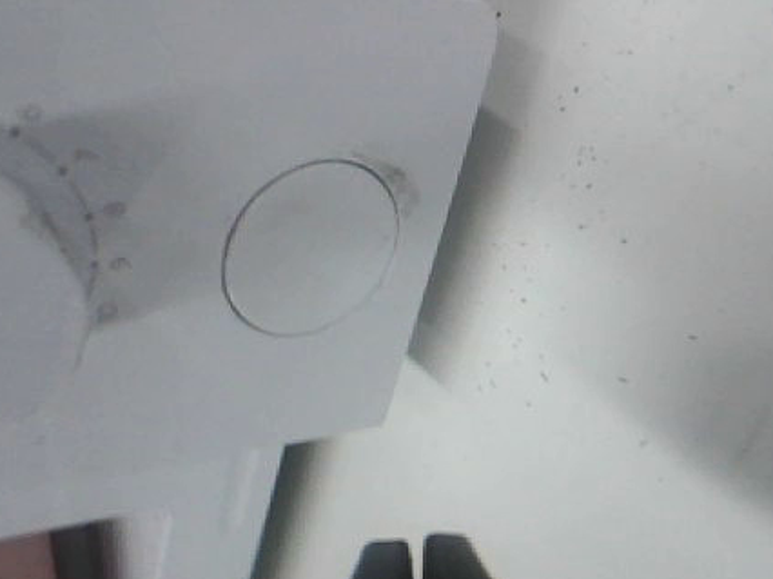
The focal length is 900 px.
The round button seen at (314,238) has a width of 34 mm.
